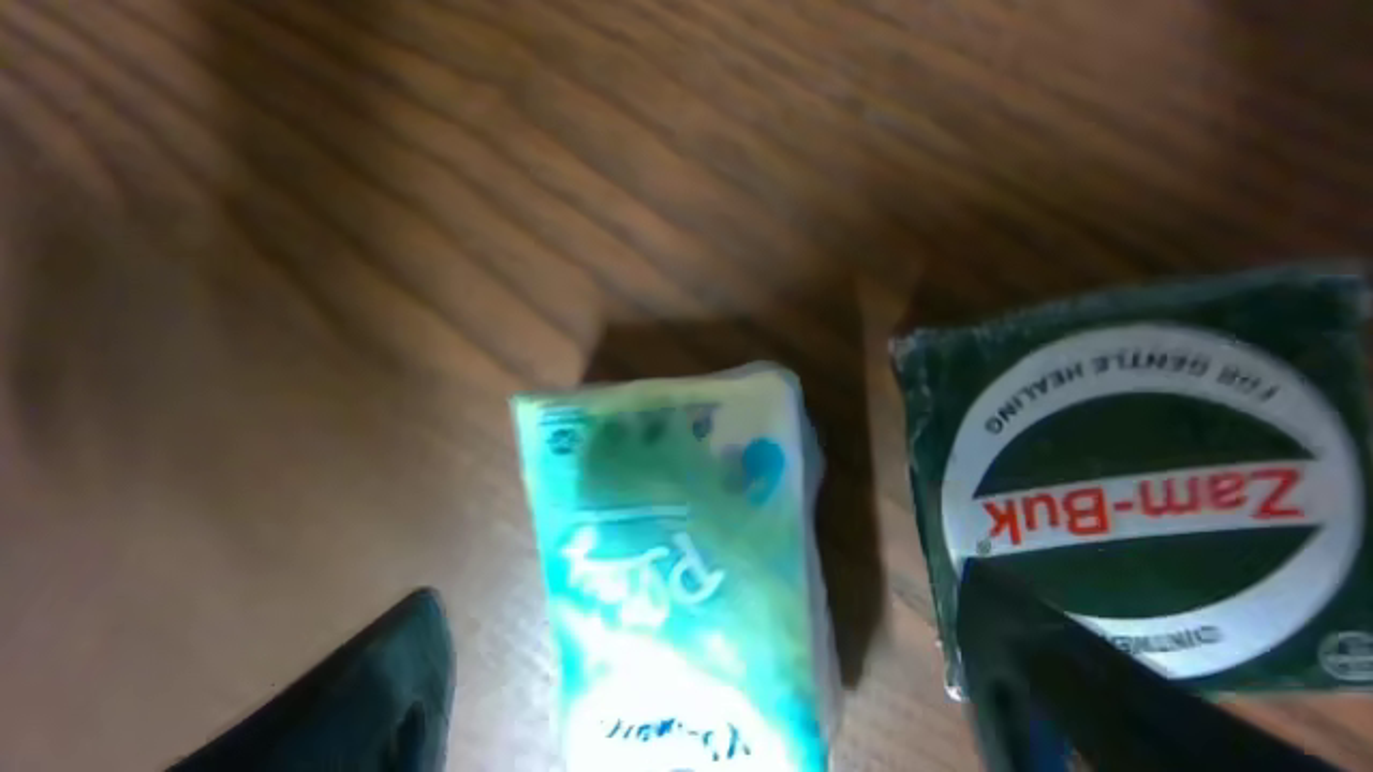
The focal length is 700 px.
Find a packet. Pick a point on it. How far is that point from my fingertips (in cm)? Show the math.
Where the fingertips would meet: at (678, 638), depth ≈ 9.5 cm
Packet: at (670, 464), depth ≈ 11.9 cm
Forward = object depth − fingertip depth = 11.9 − 9.5 = 2.4 cm
Right of the fingertips ≈ -0.1 cm
Down from the fingertips ≈ -2.1 cm
Total distance = √(forward² + right² + down²) = √(2.4² + (-0.1)² + (-2.1)²) = 3.2 cm
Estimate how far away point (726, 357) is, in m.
0.143
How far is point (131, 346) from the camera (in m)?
0.186
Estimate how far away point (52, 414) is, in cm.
19.7
